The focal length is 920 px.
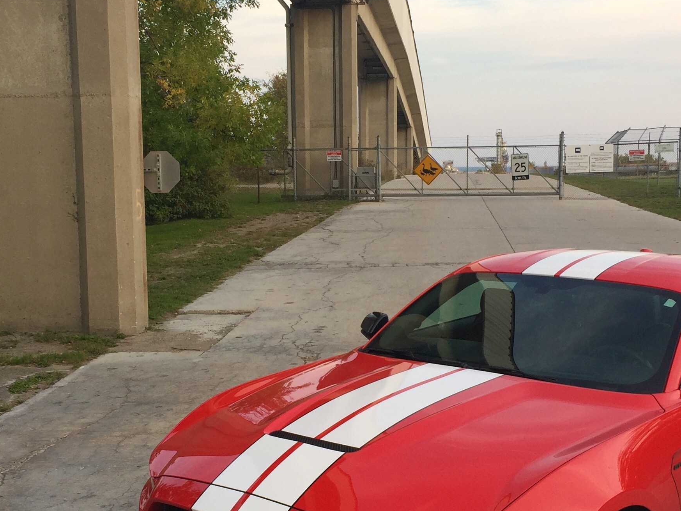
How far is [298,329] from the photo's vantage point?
10066 millimetres

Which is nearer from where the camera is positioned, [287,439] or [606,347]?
[287,439]

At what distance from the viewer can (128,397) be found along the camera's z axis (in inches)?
288

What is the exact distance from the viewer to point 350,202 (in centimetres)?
2995

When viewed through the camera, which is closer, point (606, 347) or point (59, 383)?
point (606, 347)

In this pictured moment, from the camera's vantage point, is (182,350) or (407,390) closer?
(407,390)

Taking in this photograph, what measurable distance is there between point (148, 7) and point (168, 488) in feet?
71.2

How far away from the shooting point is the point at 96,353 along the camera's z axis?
9.02 m

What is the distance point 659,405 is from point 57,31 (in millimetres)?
7998

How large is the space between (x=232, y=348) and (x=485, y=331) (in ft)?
17.4

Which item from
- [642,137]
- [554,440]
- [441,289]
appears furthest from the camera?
[642,137]

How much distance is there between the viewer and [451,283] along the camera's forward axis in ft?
15.0

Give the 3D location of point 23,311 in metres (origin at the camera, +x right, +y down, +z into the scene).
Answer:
(-3.40, 0.60, 9.90)

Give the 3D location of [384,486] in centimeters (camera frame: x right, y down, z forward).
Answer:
(14, 72, 284)

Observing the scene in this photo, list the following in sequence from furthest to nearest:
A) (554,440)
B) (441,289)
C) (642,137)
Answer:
(642,137)
(441,289)
(554,440)

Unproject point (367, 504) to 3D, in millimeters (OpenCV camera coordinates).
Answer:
(81, 758, 2765)

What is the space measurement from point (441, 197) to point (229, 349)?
71.7ft

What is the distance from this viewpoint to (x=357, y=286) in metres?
12.9

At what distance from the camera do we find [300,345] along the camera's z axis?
30.2ft

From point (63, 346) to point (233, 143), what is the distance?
17692mm

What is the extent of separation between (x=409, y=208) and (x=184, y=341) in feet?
57.3

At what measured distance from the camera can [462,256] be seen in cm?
1549

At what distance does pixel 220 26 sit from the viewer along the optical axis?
26.4 metres
